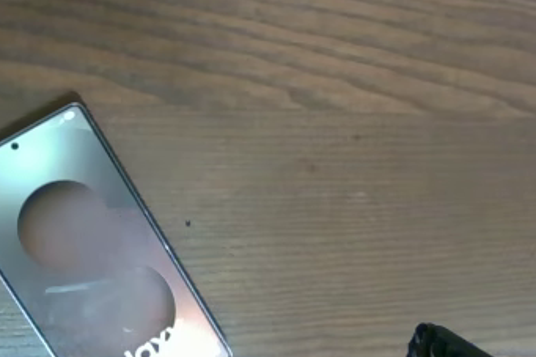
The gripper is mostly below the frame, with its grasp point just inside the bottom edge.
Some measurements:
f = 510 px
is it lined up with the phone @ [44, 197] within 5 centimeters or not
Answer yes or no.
No.
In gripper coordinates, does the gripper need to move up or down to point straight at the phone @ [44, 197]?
down
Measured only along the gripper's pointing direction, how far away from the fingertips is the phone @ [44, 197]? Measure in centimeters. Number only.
15.5
